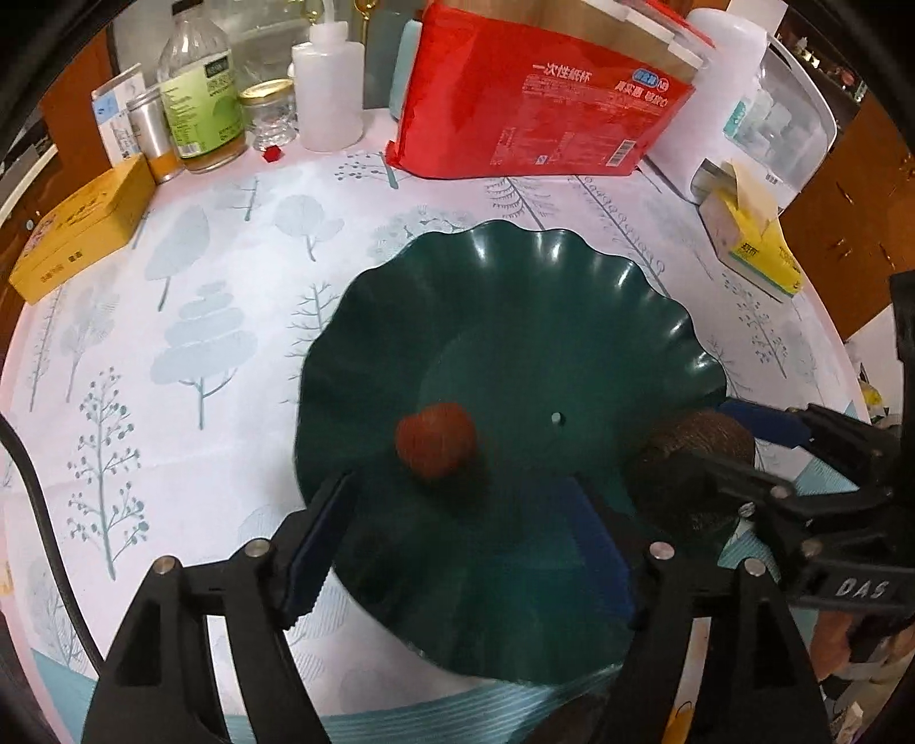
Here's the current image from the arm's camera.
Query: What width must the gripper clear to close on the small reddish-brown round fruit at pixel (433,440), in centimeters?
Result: I'd say 3.3 centimeters.
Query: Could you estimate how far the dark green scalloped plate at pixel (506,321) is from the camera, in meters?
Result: Roughly 0.190 meters.
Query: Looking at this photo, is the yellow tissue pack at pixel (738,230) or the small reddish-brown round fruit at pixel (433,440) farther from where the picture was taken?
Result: The yellow tissue pack sits farther back.
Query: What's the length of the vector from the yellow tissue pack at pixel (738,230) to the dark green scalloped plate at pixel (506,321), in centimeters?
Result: They're about 30.2 centimeters apart.
